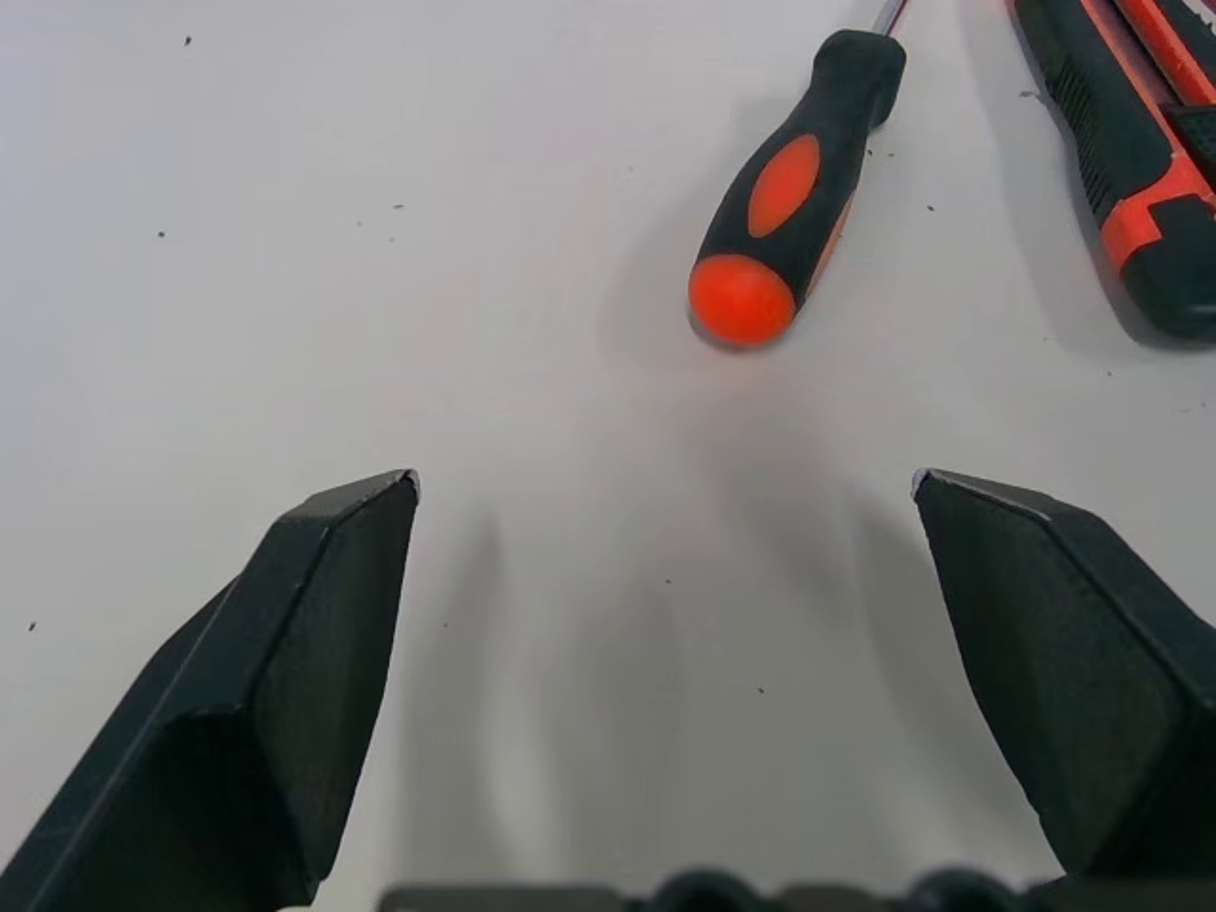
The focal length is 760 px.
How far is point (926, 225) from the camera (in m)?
0.157
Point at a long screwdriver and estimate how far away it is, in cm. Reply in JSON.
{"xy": [766, 247], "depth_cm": 14.3}
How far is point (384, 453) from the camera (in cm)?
15.1
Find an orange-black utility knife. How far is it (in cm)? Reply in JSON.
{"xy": [1129, 65], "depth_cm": 16.3}
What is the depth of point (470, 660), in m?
0.130
